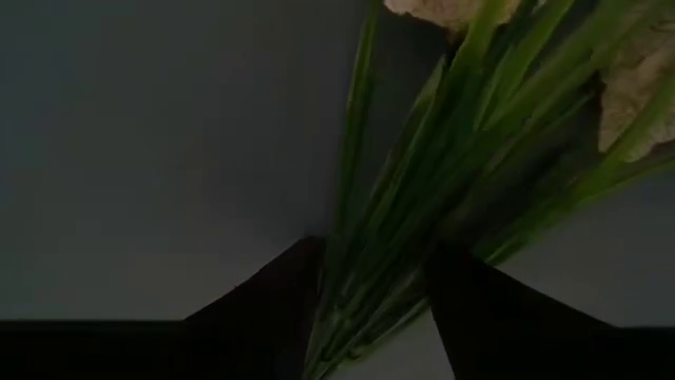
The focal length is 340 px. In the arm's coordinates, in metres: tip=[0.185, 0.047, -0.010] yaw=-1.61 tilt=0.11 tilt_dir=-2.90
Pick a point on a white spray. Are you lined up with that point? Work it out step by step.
White spray: at (633, 89)
Going straight down, the gripper lands at: (373, 250)
Offset right in the picture ≈ 0.059 m
Offset up in the picture ≈ 0.051 m
Picture right, in the arm's axes = (cos(yaw), sin(yaw)) = (cos(-1.61), sin(-1.61)) = (-0.039, -0.999)
Picture up, in the arm's axes = (-sin(yaw), cos(yaw)) = (0.999, -0.039)
Move = offset right × picture right + offset up × picture up = 0.059 × (-0.039, -0.999) + 0.051 × (0.999, -0.039) = (0.049, -0.061) m
New position = tip + move = (0.185, 0.047) + (0.049, -0.061) = (0.234, -0.014) m
Distance to move = √(0.049² + (-0.061)²) = 0.078 m
Lined up (within 0.02 m)? 0.078 ≥ 0.02, so no
